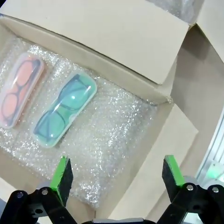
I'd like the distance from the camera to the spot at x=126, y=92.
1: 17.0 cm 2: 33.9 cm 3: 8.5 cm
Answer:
2
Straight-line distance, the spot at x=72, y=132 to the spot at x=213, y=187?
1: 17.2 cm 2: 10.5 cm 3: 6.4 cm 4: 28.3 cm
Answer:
4
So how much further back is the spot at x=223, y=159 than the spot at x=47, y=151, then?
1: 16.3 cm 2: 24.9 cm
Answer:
1
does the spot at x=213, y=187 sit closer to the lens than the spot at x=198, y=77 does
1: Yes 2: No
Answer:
1
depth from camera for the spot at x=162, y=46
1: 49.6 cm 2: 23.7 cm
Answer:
2
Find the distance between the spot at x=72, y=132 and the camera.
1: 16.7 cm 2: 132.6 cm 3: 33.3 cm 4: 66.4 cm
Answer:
3
